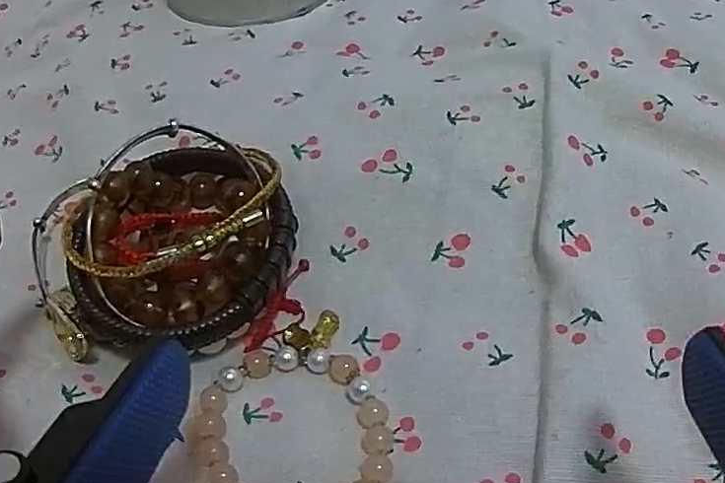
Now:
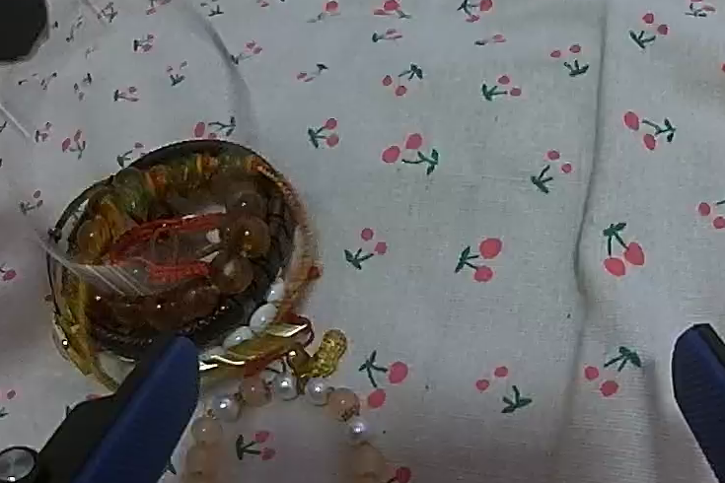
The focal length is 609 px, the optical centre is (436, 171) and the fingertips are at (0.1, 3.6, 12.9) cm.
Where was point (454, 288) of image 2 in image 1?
[431, 274]
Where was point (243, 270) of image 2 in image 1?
[248, 258]
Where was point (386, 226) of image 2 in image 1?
[366, 225]
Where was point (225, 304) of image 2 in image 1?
[224, 290]
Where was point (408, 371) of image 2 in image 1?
[400, 339]
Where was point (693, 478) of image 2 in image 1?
[658, 405]
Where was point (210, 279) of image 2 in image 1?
[210, 268]
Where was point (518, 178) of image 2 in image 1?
[480, 187]
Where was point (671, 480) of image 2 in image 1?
[640, 407]
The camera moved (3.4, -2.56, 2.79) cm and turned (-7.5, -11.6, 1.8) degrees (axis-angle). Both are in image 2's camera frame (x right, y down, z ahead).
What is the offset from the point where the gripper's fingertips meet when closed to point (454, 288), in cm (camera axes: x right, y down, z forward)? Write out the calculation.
Same point in image 1: (431, 274)
Lens distortion: small
Without the rotation = (431, 274) rotated by (7.5, 11.6, -1.8) degrees = (557, 192)
Shift in x = 557 - 454 = 103 px
Pixels from centre = 557 - 436 = 121 px
Depth = (focal length × move right - pixels from centre × move ahead) / shift = (609 × 3.4 - 121 × 2.79) / 103 = (2070.6 - 337.59) / 103 = 1733.01 / 103 = 16.8 cm
Right of the camera = (x - centre x) × depth / focal length = (454 - 436) × 16.8 / 609 = 0.5 cm
Down from the camera = (y - centre y) × depth / focal length = (288 - 171) × 16.8 / 609 = 3.2 cm
Offset = (right, down, depth) - fingertips = (0.5, 3.2, 16.8) - (0.1, 3.6, 12.9) = (0.4, -0.4, 3.9) cm
Between the fingers? no
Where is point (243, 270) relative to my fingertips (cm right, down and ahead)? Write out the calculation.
Same point in image 1: (248, 258)
Lens distortion: small
Without the rotation = (248, 258) rotated by (7.5, 11.6, -1.8) degrees = (380, 179)
Shift in x = 380 - 243 = 137 px
Pixels from centre = 380 - 436 = -56 px
Depth = (focal length × move right - pixels from centre × move ahead) / shift = (609 × 3.4 - (-56) × 2.79) / 137 = (2070.6 - (-156.24)) / 137 = 2226.84 / 137 = 16.3 cm
Right of the camera ≈ -5.4 cm
Down from the camera ≈ 2.8 cm
Offset = (right, down, depth) - fingertips = (-5.4, 2.8, 16.3) - (0.1, 3.6, 12.9) = (-5.5, -0.8, 3.4) cm
Between the fingers? no
